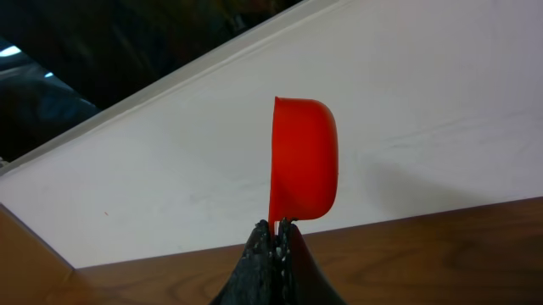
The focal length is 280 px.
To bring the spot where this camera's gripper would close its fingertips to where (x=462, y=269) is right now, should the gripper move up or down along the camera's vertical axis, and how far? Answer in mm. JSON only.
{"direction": "down", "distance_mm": 123}

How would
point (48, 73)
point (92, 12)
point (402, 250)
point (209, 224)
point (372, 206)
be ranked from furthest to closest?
1. point (92, 12)
2. point (48, 73)
3. point (209, 224)
4. point (372, 206)
5. point (402, 250)

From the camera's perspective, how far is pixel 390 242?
1.462 ft

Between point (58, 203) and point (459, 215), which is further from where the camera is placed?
point (58, 203)

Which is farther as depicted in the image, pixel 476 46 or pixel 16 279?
pixel 16 279

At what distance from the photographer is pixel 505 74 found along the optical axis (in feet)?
1.133

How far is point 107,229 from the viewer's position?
716 millimetres

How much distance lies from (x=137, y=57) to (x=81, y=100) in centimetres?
37.5

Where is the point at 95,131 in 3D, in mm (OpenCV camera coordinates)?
(-351, -39, 554)

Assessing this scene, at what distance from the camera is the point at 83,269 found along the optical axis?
857mm

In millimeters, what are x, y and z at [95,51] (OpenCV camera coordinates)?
(-599, -346, 944)

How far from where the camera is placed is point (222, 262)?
0.593 meters

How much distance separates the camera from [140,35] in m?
1.060

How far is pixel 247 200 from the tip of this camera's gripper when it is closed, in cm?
45.9

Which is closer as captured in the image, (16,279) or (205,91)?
(205,91)

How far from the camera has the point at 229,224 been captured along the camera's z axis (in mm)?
596

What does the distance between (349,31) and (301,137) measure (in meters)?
0.317

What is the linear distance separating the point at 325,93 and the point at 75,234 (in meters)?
0.793

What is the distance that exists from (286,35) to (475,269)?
0.400 metres

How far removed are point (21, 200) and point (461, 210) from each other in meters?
1.031

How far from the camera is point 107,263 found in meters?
0.809

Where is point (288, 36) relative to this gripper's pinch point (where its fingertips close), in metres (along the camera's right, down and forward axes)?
(0.028, -0.195, 0.287)

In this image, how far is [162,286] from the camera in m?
0.615

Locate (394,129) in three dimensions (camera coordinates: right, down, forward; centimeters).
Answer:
(18.8, -3.3, 41.2)

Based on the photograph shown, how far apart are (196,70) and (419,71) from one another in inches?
12.92

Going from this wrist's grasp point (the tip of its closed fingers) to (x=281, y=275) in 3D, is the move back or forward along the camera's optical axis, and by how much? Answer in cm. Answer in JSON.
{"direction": "back", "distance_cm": 2.7}

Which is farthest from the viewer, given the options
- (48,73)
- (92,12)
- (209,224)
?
(92,12)
